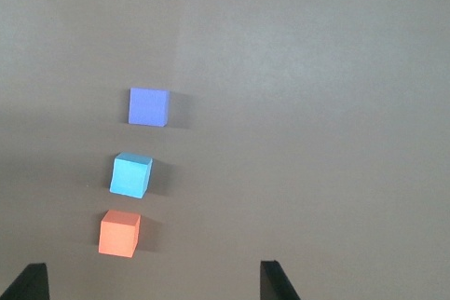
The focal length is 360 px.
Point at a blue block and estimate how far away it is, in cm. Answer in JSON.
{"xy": [131, 172], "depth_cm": 62.7}
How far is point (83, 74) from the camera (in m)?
0.662
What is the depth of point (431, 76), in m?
0.611
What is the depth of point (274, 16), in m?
0.617
